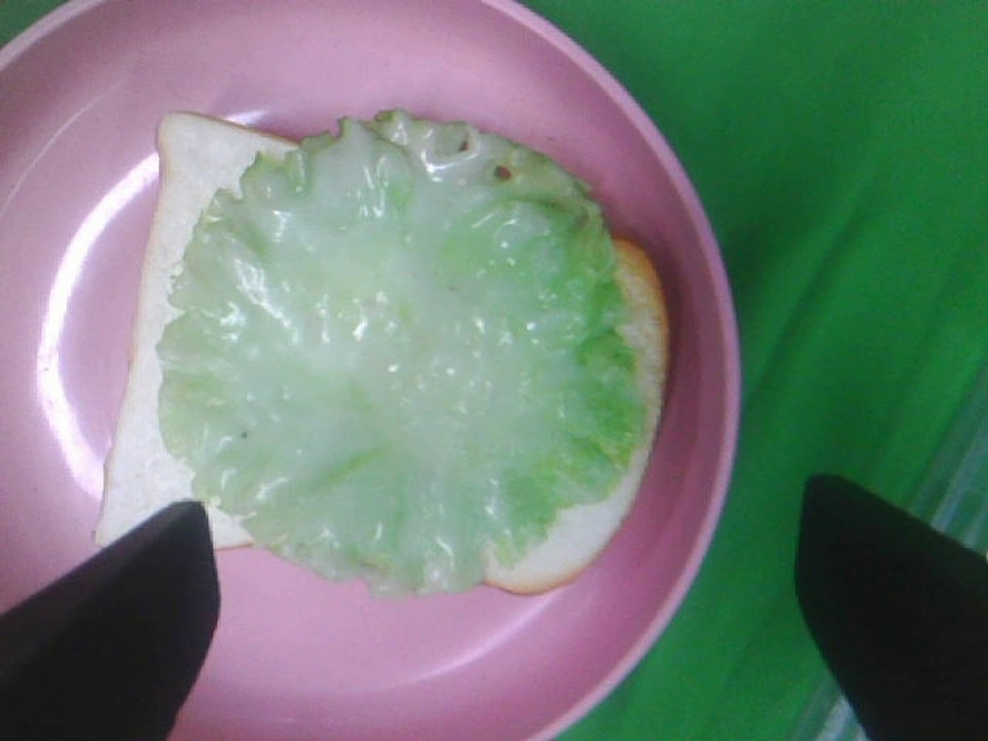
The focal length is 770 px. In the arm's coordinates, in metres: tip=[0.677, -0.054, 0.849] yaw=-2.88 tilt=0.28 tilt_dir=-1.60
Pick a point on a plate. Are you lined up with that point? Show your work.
Plate: pixel (314, 659)
Spot straight below the gripper: (466, 445)
Offset right in the picture ≈ -0.040 m
Offset up in the picture ≈ -0.065 m
Picture right, in the arm's axes = (cos(yaw), sin(yaw)) = (cos(-2.88), sin(-2.88)) = (-0.966, -0.259)
Picture up, in the arm's axes = (-sin(yaw), cos(yaw)) = (0.259, -0.966)
Move = offset right * picture right + offset up * picture up = -0.040 * (-0.966, -0.259) + (-0.065) * (0.259, -0.966) = (0.022, 0.073) m
Goal = tip + move = (0.677, -0.054) + (0.022, 0.073) = (0.699, 0.019) m
Distance to move = sqrt(0.022^2 + 0.073^2) = 0.076 m
Lined up (within 0.02 m)? 0.076 >= 0.02, so no
